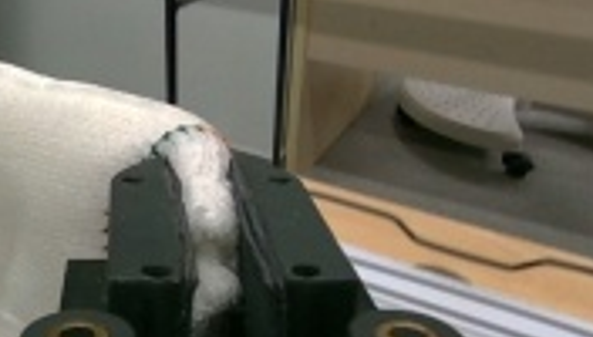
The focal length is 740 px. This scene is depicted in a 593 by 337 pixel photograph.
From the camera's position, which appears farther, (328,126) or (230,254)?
(328,126)

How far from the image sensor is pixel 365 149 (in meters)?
1.96

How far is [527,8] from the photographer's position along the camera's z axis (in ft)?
4.64

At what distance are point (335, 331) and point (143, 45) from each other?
5.461ft

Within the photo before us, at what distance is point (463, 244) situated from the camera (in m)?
0.51

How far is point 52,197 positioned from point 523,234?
1.63 meters

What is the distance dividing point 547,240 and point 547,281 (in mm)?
1229

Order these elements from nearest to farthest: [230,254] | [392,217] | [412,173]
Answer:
1. [230,254]
2. [392,217]
3. [412,173]

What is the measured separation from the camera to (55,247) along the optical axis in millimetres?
127

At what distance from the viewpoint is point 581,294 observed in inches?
18.43

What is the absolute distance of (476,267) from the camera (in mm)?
485

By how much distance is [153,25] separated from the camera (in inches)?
64.67

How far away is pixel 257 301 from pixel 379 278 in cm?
37.1

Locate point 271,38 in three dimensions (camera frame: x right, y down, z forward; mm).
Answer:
(-58, -271, 1557)

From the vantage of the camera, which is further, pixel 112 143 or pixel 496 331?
pixel 496 331

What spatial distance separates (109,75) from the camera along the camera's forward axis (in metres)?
1.74

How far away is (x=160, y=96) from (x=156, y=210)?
1659 mm

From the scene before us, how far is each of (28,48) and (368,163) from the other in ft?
2.98

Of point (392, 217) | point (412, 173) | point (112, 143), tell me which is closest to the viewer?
point (112, 143)

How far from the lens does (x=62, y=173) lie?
0.12 metres

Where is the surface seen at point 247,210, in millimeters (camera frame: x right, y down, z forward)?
(-6, 5, 93)

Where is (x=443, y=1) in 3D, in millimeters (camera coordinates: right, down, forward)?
(264, -314, 1466)

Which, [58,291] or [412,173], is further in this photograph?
[412,173]
